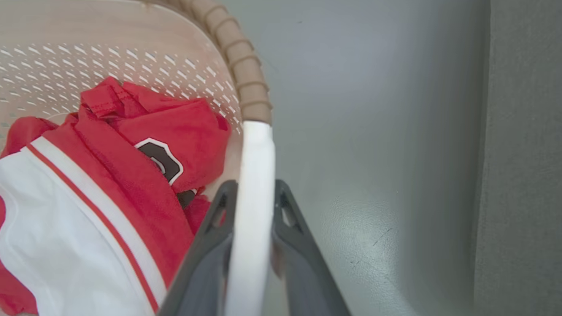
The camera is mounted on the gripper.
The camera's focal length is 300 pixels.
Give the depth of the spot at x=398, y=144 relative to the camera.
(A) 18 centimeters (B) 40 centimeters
(B) 40 centimeters

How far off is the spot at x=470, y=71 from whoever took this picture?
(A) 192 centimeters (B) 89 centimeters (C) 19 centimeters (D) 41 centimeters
(D) 41 centimeters

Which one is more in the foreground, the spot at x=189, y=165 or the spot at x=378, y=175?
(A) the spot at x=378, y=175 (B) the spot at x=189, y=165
(B) the spot at x=189, y=165

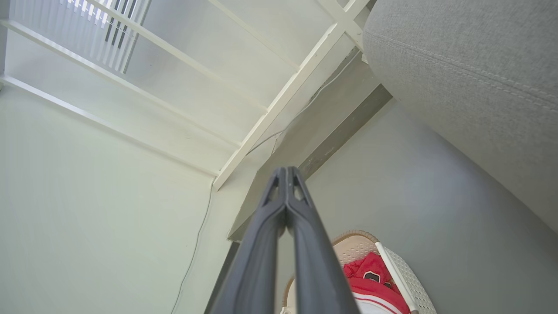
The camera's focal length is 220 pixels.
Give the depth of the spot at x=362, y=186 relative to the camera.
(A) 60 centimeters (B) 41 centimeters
(A) 60 centimeters

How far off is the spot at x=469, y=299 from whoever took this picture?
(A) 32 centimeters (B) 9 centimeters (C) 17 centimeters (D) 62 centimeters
(A) 32 centimeters

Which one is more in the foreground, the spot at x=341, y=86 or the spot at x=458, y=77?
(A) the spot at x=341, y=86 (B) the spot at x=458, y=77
(B) the spot at x=458, y=77

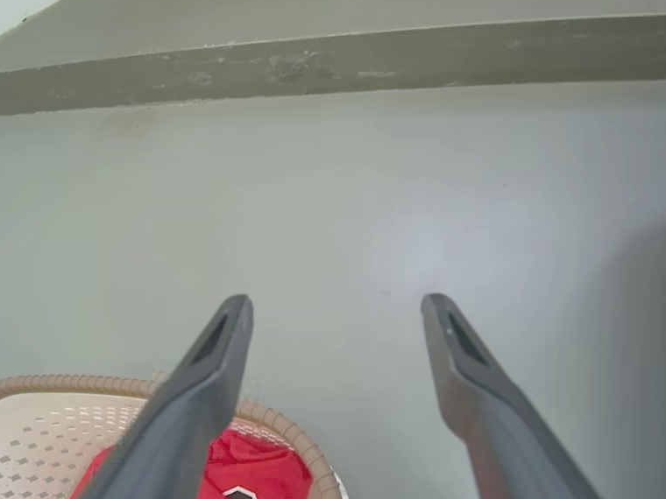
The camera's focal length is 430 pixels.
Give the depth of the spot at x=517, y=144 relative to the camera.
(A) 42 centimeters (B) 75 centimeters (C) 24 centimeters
(A) 42 centimeters

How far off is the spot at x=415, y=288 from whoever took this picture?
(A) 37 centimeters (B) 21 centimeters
(A) 37 centimeters

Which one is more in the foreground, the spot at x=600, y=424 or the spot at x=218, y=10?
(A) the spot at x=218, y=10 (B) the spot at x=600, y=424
(B) the spot at x=600, y=424

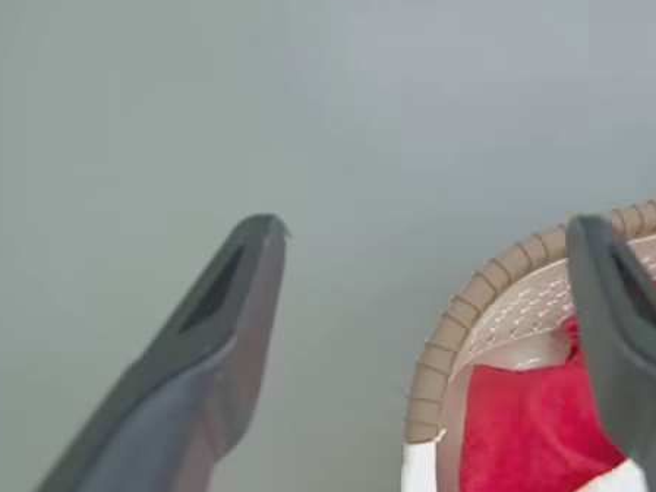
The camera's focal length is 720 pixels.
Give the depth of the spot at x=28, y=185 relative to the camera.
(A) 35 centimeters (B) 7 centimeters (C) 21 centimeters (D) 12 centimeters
(A) 35 centimeters

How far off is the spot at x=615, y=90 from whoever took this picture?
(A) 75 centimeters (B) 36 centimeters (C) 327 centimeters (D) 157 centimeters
(B) 36 centimeters

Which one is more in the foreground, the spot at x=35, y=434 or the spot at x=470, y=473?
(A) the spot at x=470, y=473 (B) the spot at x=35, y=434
(A) the spot at x=470, y=473

